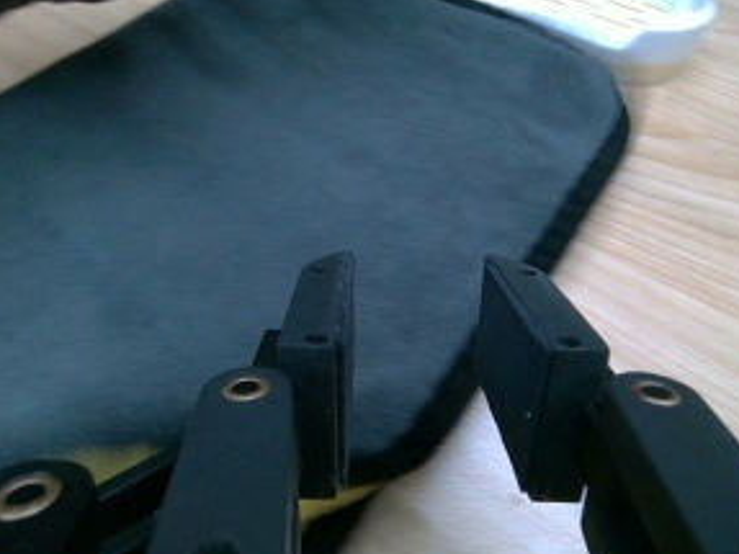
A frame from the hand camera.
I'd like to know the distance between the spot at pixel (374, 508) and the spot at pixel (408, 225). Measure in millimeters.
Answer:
Close to 90 millimeters.
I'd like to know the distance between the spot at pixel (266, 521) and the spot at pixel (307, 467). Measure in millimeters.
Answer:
Close to 29 millimeters.
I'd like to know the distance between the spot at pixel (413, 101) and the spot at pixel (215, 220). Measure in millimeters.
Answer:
Close to 94 millimeters.
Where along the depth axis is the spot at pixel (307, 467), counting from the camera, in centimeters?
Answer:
Roughly 7.8 centimeters.
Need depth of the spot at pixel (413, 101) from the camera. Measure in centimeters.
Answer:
It's about 22.3 centimeters away.
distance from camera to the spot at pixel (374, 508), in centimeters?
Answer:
Roughly 13.3 centimeters.
